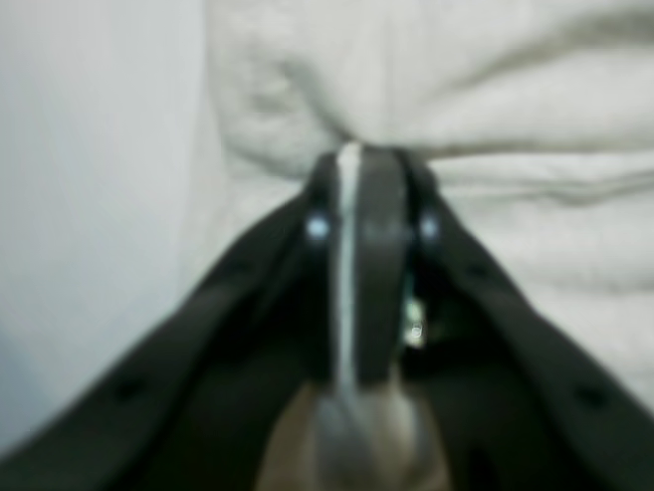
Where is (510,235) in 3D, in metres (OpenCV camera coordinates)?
(0.040, -0.002, 0.115)

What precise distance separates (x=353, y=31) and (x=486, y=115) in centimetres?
3.2

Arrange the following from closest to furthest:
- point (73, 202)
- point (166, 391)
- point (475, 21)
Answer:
point (166, 391), point (475, 21), point (73, 202)

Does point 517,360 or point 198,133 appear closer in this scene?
point 517,360

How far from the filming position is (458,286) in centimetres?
8.5

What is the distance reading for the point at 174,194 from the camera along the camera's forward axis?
0.127 m

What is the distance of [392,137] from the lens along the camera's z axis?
0.109m

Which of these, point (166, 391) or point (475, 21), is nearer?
point (166, 391)

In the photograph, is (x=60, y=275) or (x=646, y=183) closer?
(x=646, y=183)

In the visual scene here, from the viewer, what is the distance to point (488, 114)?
11.0cm

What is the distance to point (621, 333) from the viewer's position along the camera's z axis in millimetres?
114

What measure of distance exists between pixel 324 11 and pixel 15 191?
0.285ft

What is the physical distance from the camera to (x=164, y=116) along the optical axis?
0.123 m

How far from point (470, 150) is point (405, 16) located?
0.031m

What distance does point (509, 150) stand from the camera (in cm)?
11.1

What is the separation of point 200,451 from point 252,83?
0.247ft

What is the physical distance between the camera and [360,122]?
108 mm

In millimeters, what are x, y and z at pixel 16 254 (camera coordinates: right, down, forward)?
(-77, 2, 140)

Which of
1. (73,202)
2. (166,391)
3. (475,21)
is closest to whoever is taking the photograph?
(166,391)

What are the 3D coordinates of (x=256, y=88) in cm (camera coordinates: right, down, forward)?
(-1.5, -3.3, 11.3)

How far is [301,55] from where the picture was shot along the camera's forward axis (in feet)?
0.356

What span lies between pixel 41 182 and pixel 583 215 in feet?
0.411
